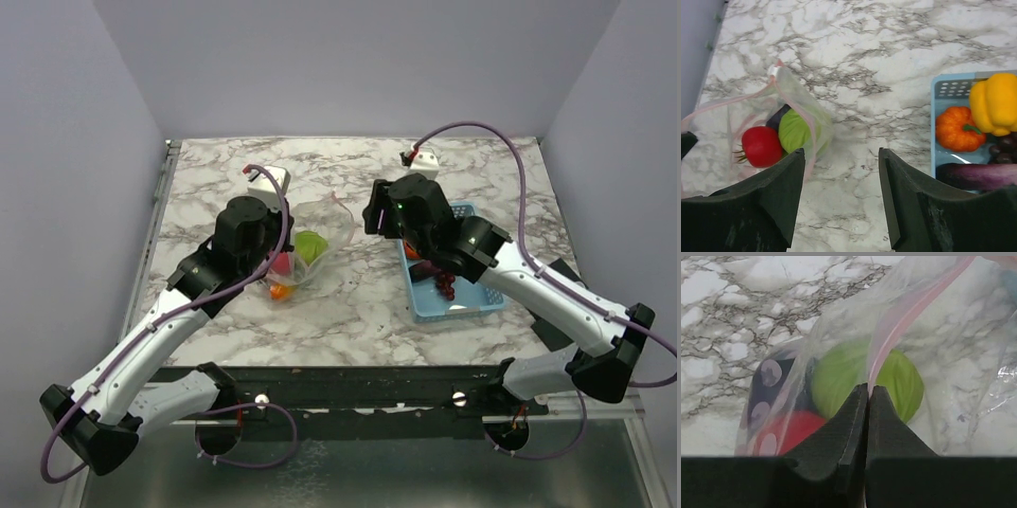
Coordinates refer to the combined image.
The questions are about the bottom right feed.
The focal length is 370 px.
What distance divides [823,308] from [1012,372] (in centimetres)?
24.4

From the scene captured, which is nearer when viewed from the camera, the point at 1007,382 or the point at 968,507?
the point at 968,507

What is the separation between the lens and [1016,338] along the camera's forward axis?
44.1cm

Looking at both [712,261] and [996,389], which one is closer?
[996,389]

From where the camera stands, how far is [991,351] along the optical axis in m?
0.44

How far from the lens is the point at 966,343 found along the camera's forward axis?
0.44 m

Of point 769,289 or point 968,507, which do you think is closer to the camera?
point 968,507

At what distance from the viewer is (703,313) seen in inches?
17.74

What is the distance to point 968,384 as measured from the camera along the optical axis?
428mm

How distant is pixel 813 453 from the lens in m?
0.08

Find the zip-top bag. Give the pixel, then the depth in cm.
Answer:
(979,332), 44.3 cm

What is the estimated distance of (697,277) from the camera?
1.516 ft

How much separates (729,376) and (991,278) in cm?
34.5

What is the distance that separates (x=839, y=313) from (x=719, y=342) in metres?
0.14

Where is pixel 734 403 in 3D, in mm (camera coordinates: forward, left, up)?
(424, 125, -23)

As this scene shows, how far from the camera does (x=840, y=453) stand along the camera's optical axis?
0.273 feet

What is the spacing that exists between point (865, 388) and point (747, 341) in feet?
1.09

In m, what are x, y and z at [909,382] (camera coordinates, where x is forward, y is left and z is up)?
(0.317, -0.053, -0.001)
